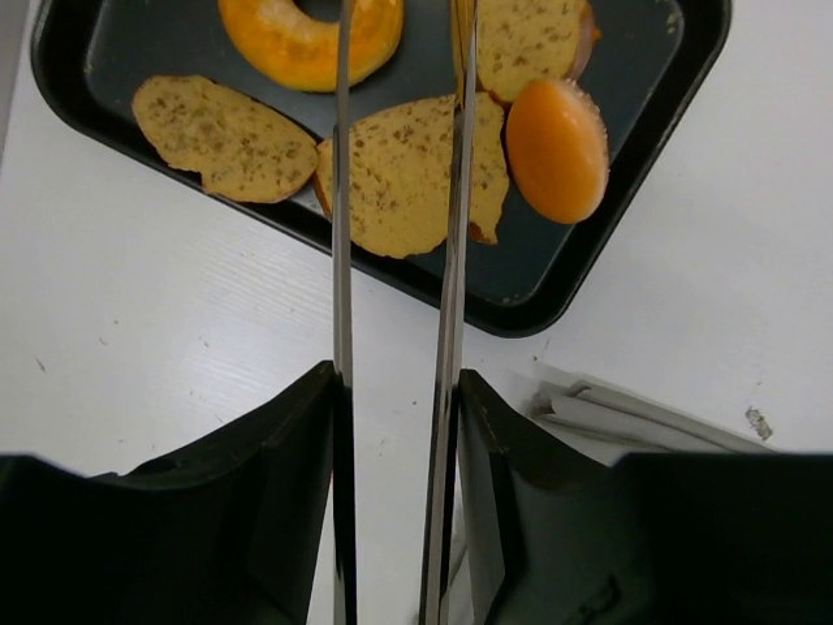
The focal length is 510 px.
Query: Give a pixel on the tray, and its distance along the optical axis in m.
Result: (531, 289), 0.342 m
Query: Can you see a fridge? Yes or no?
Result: No
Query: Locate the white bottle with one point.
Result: Not in frame
